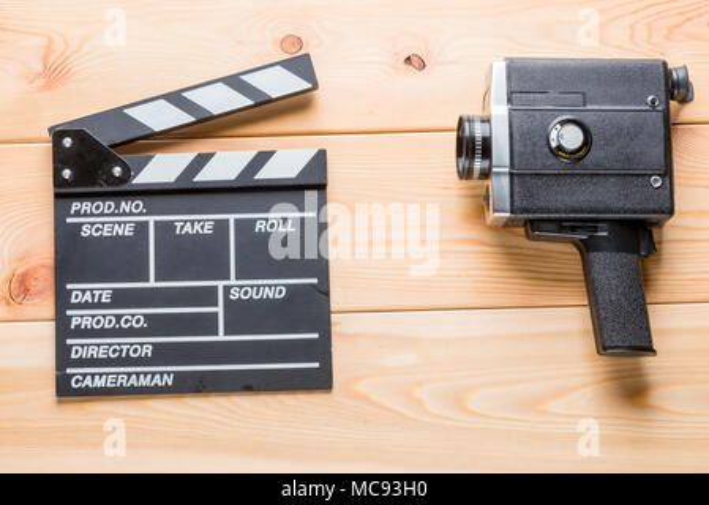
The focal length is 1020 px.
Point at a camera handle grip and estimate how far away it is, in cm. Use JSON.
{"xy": [610, 278], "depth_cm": 66.8}
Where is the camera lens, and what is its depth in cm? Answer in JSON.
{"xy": [472, 147], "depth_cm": 66.2}
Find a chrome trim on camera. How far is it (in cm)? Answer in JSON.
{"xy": [499, 150], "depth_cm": 66.3}
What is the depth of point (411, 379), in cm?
69.8
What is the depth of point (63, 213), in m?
0.704
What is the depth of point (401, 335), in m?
0.701
